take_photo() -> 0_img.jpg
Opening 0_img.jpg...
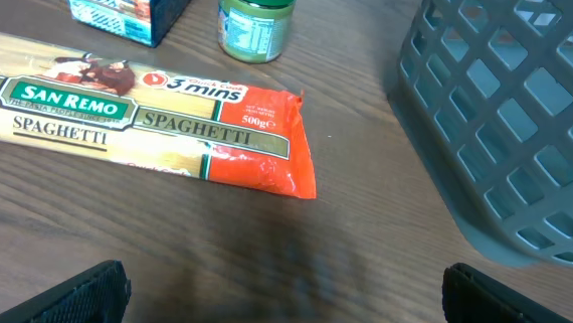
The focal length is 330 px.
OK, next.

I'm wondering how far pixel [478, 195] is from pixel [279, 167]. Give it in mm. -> Roughly 147 mm.
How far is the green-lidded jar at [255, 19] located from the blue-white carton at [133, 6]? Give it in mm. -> Roughly 99 mm.
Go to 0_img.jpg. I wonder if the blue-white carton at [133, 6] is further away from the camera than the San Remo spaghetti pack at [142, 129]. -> Yes.
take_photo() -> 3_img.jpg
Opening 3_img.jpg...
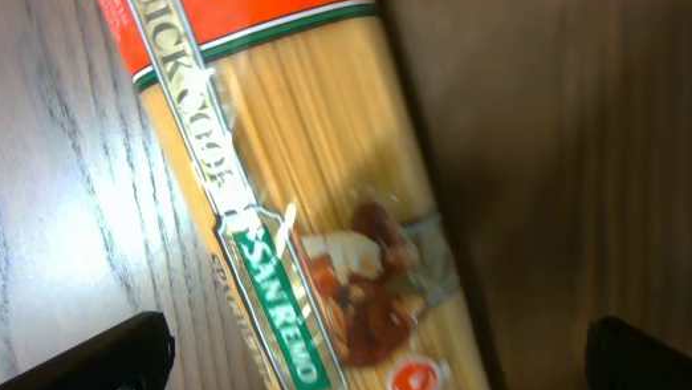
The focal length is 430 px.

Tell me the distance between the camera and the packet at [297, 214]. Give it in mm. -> Roughly 147 mm.
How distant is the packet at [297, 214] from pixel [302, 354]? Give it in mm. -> Roughly 52 mm.
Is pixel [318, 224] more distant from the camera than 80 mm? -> Yes.
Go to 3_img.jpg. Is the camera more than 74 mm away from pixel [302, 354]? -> Yes.
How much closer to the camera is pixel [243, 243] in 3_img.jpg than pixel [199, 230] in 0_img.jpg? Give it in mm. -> 57 mm.
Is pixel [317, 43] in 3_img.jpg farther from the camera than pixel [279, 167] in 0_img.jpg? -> No.
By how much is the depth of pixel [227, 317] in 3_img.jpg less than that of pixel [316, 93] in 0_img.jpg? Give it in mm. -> 120 mm.
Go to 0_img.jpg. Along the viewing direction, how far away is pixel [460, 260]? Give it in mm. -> Roughly 242 mm.
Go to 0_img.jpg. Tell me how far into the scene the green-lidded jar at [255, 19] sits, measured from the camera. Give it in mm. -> Roughly 274 mm.
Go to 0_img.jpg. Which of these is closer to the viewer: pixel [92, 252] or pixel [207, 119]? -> Pixel [92, 252].
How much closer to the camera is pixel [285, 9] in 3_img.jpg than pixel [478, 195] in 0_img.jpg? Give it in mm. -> 103 mm.
